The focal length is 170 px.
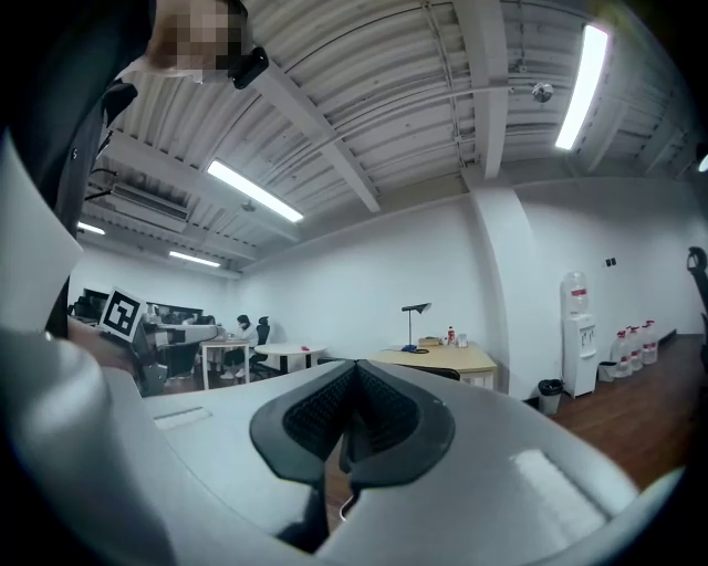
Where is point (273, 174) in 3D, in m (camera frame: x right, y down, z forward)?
(-1.146, -1.422, 1.926)

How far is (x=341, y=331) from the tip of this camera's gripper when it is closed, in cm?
253.6

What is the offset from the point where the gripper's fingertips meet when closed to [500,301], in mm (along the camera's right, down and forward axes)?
(1554, 200, 1369)

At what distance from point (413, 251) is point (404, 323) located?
0.97 m

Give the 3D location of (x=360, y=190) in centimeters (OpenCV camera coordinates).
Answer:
(3.1, -113.5, 202.2)

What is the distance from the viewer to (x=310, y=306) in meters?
2.90

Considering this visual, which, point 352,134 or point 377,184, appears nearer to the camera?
point 352,134

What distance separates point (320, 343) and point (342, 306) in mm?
756

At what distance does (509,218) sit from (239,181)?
2.92 metres

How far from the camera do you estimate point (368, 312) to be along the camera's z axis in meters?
2.35

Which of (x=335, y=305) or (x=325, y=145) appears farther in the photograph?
(x=335, y=305)

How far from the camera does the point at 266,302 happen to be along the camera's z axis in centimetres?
357.3

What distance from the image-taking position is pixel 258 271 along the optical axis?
400.4 centimetres

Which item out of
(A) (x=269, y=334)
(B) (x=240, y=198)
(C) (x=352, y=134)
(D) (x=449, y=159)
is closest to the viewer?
(C) (x=352, y=134)

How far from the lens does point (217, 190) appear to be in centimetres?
183.4

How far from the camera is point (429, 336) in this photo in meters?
1.91

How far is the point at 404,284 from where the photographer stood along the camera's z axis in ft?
7.16

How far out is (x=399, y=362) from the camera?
123.1 centimetres

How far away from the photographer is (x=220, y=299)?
4394 millimetres

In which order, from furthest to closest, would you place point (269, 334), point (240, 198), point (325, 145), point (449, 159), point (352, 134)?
point (269, 334)
point (240, 198)
point (449, 159)
point (352, 134)
point (325, 145)

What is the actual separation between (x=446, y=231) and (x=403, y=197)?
32.29 inches

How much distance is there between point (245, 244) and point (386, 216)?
353.4cm

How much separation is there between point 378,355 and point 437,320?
0.88 m

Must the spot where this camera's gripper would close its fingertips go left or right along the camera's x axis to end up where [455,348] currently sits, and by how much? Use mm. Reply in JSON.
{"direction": "right", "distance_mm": 971}

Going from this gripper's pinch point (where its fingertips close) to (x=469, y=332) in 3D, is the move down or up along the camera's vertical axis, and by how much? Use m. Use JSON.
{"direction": "down", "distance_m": 0.584}

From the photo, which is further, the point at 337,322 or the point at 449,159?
the point at 337,322

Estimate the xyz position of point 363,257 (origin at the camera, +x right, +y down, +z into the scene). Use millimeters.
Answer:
(88, -324, 2555)
